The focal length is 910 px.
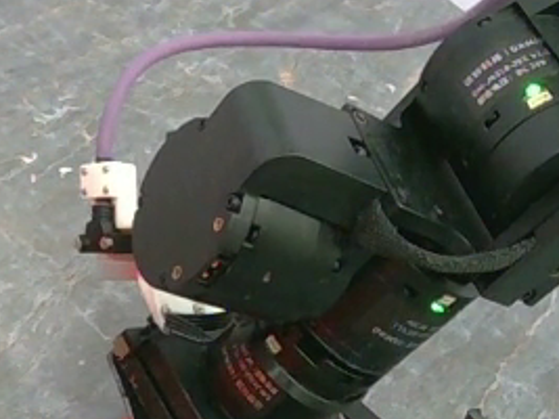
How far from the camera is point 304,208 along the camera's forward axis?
27.7 cm

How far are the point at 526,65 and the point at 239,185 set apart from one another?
0.10 m

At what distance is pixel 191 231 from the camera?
0.28 metres

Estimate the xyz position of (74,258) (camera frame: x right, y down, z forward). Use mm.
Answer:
(-125, 31, 543)

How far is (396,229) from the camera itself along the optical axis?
11.03 inches

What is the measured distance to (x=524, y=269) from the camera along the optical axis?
287mm

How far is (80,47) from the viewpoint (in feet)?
2.29

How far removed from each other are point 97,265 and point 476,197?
12.20 inches

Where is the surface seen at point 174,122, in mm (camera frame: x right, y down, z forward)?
(-77, -61, 668)

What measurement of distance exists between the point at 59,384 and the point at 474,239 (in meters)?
0.27

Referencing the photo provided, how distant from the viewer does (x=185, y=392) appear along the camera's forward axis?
0.35 metres

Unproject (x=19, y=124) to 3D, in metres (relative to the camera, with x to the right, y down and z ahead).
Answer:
(-0.177, -0.056, 0.616)

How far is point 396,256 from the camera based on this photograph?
0.921 ft

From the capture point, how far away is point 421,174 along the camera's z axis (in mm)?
300

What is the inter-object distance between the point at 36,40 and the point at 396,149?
1.493 feet

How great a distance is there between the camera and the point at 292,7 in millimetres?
841
